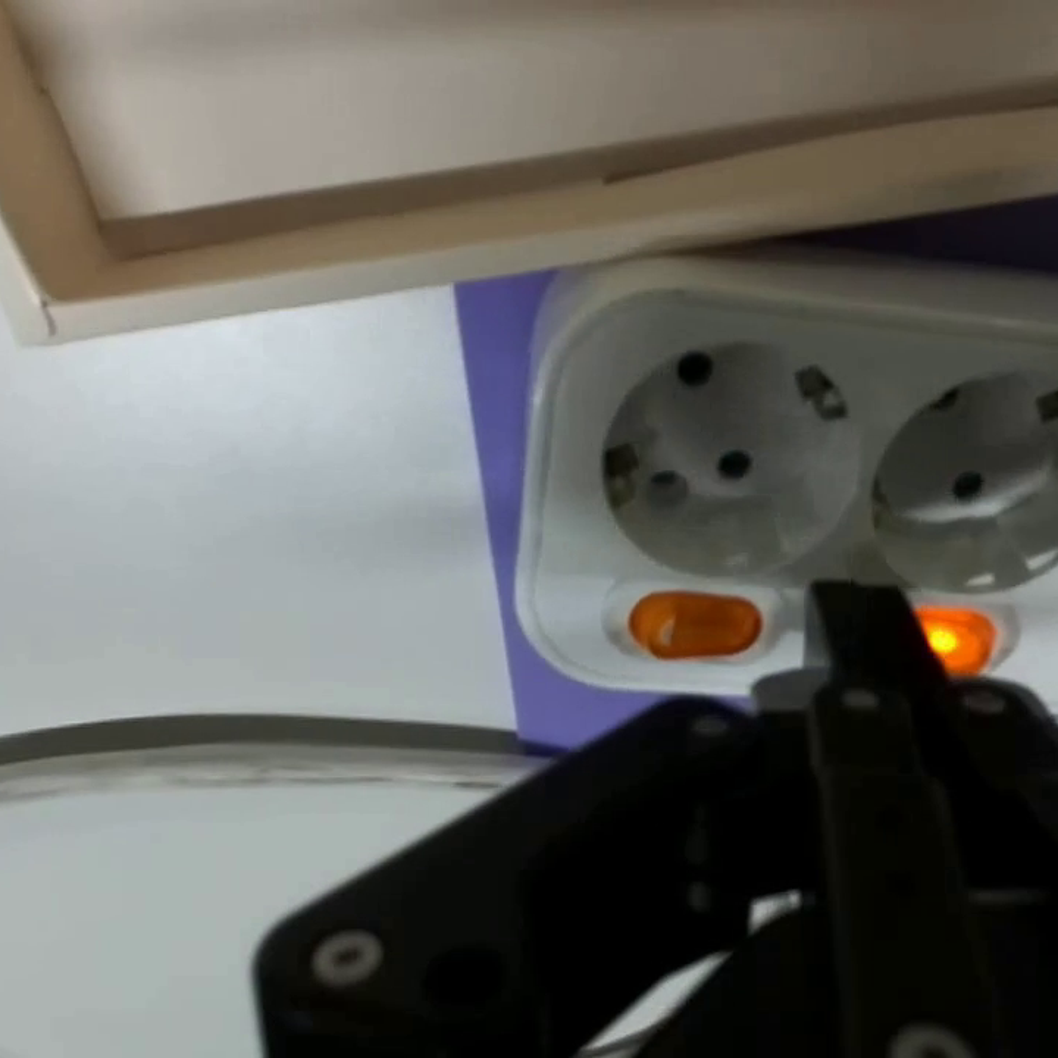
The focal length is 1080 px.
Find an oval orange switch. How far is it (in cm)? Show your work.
Position in the image: (685, 622)
Edge pixels: (628, 625), (761, 625)
Size in the image = 761 − 628 = 133 px
True size ≈ 2.2 cm
Depth = focal length × true size / size in the image = 1080 × 2.2 / 133 = 17.9 cm
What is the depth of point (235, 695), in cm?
22.3
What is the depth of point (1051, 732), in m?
0.123
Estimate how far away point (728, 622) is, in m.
0.176
